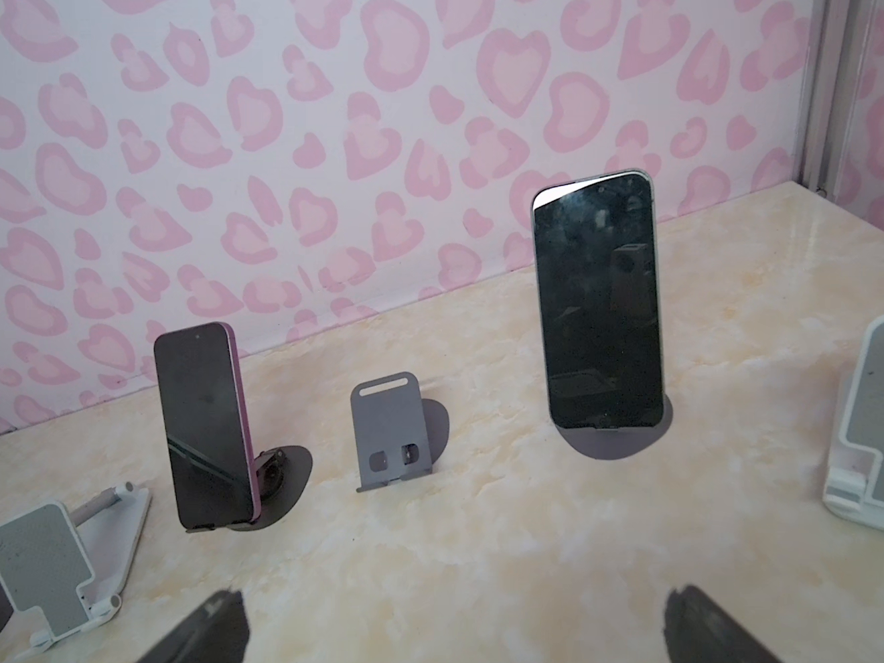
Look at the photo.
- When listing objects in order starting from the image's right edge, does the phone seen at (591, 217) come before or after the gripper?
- Before.
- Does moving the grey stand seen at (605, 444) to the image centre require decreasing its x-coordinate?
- Yes.
